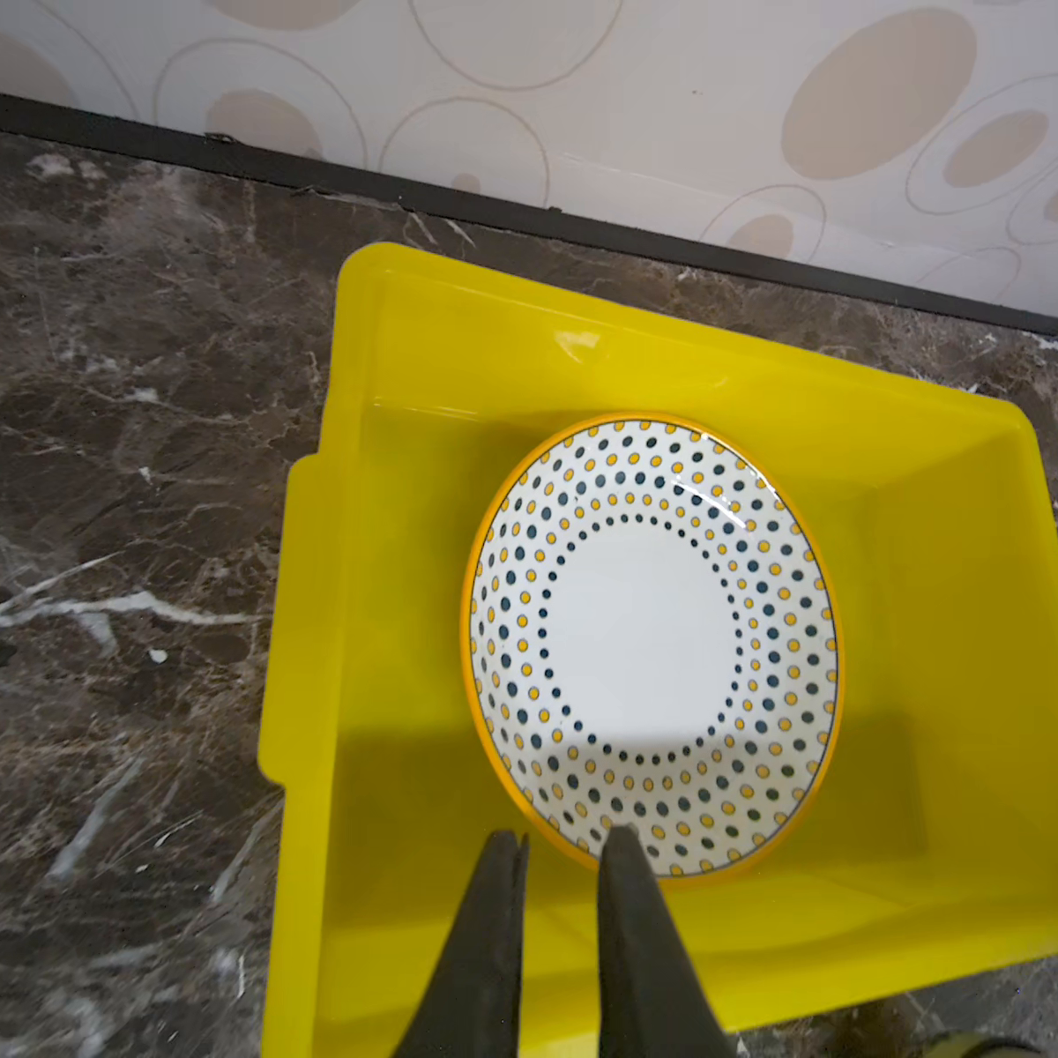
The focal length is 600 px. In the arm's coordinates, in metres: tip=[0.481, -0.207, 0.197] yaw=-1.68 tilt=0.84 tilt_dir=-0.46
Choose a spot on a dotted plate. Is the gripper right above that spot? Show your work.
Dotted plate: at (646, 600)
Spot straight below the gripper: (402, 785)
Offset right in the picture ≈ 0.113 m
Offset up in the picture ≈ 0.079 m
Picture right, in the arm's axes = (cos(yaw), sin(yaw)) = (cos(-1.68), sin(-1.68)) = (-0.109, -0.994)
Picture up, in the arm's axes = (-sin(yaw), cos(yaw)) = (0.994, -0.109)
Move = offset right × picture right + offset up × picture up = 0.113 × (-0.109, -0.994) + 0.079 × (0.994, -0.109) = (0.066, -0.121) m
Target = tip + move = (0.481, -0.207) + (0.066, -0.121) = (0.547, -0.328) m
Distance to move = √(0.066² + (-0.121)²) = 0.138 m
Lined up (within 0.02 m)? 0.138 ≥ 0.02, so no
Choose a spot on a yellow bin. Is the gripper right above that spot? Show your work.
Yellow bin: at (951, 865)
Spot straight below the gripper: (402, 785)
Offset right in the picture ≈ 0.297 m
Offset up in the picture ≈ -0.048 m
Picture right, in the arm's axes = (cos(yaw), sin(yaw)) = (cos(-1.68), sin(-1.68)) = (-0.109, -0.994)
Picture up, in the arm's axes = (-sin(yaw), cos(yaw)) = (0.994, -0.109)
Move = offset right × picture right + offset up × picture up = 0.297 × (-0.109, -0.994) + (-0.048) × (0.994, -0.109) = (-0.080, -0.290) m
Target = tip + move = (0.481, -0.207) + (-0.080, -0.290) = (0.401, -0.497) m
Distance to move = √((-0.080)² + (-0.290)²) = 0.301 m
Lined up (within 0.02 m)? 0.301 ≥ 0.02, so no
